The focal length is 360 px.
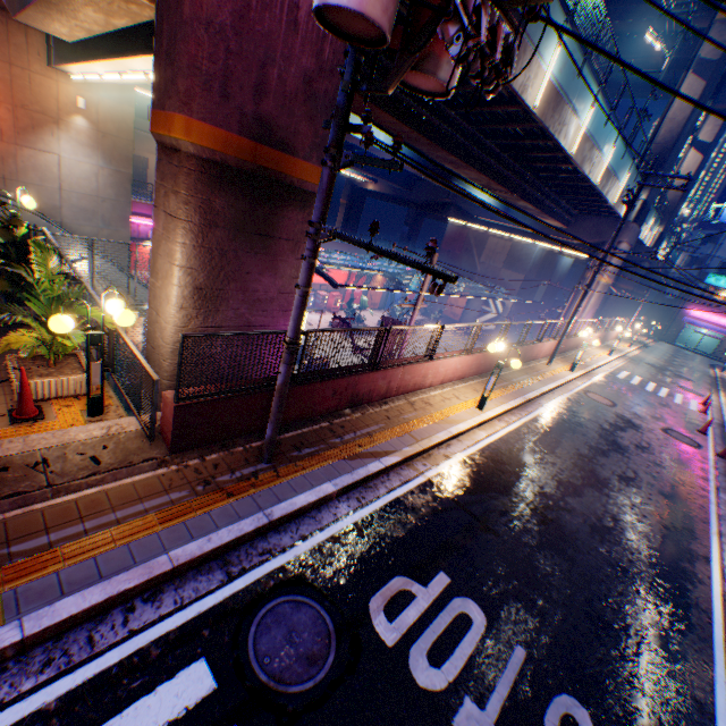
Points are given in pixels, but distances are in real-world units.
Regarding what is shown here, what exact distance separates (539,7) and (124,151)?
22013mm

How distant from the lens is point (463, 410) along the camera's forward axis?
11.1 metres

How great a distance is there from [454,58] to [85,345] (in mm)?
8918

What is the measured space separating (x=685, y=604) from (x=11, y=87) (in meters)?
27.4

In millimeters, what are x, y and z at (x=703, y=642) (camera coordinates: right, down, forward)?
(5594, 4589, 5957)

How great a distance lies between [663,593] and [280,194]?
34.2 feet

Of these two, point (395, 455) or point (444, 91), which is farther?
point (395, 455)

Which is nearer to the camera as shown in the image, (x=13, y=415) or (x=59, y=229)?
(x=13, y=415)

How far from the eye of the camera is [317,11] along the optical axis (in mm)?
3576

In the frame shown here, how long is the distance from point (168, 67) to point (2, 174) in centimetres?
1711

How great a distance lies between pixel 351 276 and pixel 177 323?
1330 inches

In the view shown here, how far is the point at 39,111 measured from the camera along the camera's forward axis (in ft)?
52.4

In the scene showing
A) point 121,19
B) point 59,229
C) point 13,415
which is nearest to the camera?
point 13,415

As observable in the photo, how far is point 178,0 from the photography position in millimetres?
5148

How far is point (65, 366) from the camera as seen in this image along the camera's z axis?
656 cm

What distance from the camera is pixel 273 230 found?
24.1ft

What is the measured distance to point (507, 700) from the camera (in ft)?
14.4

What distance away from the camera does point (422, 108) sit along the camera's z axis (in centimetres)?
1383

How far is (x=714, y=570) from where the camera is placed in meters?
7.75

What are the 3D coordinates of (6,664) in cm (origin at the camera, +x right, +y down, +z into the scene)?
(-339, 286, 345)

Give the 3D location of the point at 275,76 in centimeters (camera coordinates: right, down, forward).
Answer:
(-146, -476, 603)

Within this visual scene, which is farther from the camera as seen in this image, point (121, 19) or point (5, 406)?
point (121, 19)

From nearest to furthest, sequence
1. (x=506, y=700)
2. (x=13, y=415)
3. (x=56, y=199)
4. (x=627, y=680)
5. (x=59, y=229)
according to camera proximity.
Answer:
(x=506, y=700) < (x=627, y=680) < (x=13, y=415) < (x=59, y=229) < (x=56, y=199)
